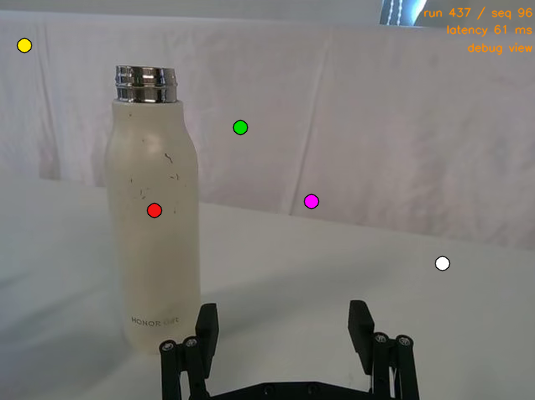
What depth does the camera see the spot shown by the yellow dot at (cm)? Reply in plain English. The spot shown by the yellow dot lies at roughly 64.2 cm from the camera.
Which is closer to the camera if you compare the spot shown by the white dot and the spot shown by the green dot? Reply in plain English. From the camera's viewpoint, the closer of the spot shown by the white dot and the spot shown by the green dot is the spot shown by the white dot.
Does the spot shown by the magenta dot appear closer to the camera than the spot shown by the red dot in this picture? No.
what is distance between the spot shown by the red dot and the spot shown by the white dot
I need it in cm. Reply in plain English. The distance from the spot shown by the red dot to the spot shown by the white dot is 39.2 cm.
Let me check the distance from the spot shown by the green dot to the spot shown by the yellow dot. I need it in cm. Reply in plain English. A straight line from the spot shown by the green dot to the spot shown by the yellow dot would be 45.6 cm long.
